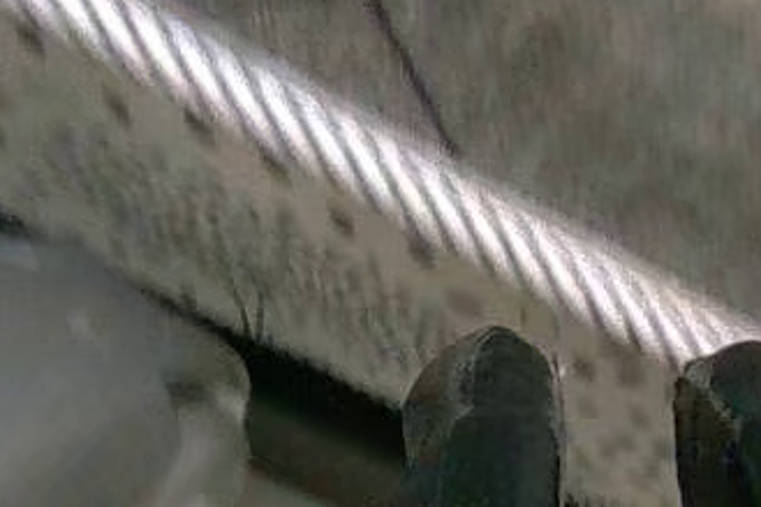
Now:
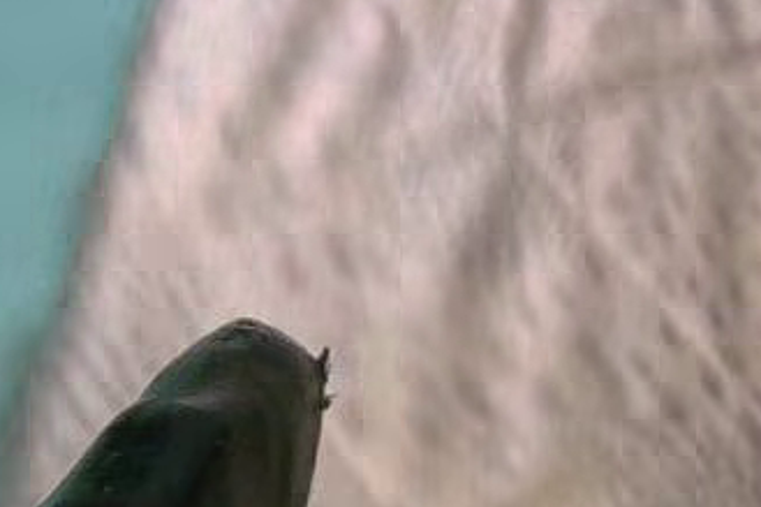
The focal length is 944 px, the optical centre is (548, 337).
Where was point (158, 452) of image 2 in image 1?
on the gripper
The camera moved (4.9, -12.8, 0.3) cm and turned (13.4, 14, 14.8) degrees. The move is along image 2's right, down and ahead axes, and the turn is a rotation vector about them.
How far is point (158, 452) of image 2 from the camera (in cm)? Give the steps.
In image 1: it moves with the camera, so can't triangulate
Depth by eye ≈ 7.1 cm
